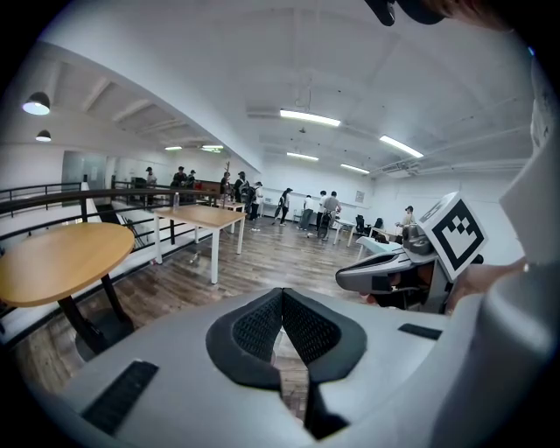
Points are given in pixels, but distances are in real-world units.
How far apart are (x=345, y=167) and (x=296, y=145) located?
2.566 meters

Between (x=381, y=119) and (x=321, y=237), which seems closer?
(x=381, y=119)

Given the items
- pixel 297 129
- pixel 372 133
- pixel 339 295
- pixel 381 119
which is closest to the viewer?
pixel 339 295

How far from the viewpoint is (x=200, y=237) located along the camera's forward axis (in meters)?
2.489

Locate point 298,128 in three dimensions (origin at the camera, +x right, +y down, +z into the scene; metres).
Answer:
(0.582, -2.946, 3.580)

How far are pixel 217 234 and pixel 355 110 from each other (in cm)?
385.7

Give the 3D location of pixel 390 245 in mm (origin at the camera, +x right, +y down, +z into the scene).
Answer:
(1812, 370, 1787)

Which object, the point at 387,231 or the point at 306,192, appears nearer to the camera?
the point at 387,231

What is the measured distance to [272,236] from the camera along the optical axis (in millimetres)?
3732

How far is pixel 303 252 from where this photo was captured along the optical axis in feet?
9.784

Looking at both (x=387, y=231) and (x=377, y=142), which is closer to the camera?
(x=377, y=142)

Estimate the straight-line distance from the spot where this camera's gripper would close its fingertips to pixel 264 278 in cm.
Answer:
181.5

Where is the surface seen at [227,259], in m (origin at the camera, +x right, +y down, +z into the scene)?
(-0.873, 0.604, 2.058)

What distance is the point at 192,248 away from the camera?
2.083 metres

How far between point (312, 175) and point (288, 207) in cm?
211.7

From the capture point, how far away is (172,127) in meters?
3.628

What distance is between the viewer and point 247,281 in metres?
1.629

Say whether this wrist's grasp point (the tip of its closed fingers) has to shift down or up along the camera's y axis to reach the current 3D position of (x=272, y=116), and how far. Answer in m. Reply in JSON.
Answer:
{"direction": "up", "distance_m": 3.085}

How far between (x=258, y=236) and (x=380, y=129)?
4.446 meters

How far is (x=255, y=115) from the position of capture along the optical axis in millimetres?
3204

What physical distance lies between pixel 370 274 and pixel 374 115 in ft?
13.111

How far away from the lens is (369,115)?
2293 millimetres

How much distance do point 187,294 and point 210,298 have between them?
10.04 inches

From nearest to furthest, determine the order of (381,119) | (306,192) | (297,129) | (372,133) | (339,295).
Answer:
(339,295) < (381,119) < (372,133) < (297,129) < (306,192)

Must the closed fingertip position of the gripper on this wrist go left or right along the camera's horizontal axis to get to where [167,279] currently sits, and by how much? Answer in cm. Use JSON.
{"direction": "left", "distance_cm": 134.2}

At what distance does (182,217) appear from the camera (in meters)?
1.280

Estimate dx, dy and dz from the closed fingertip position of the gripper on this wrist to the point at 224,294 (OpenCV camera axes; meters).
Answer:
(-0.623, 0.741, 1.191)
